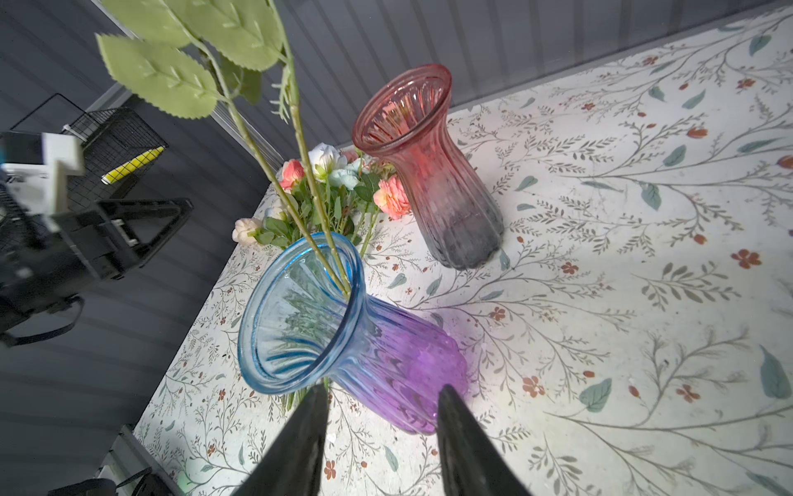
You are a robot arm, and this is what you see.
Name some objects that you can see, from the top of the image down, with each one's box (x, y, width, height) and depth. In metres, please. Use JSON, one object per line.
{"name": "black wire basket", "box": [0, 93, 168, 159], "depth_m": 0.609}
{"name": "artificial flower bouquet", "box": [232, 143, 178, 112], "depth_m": 0.524}
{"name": "yellow marker", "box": [102, 146, 62, 39], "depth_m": 0.493}

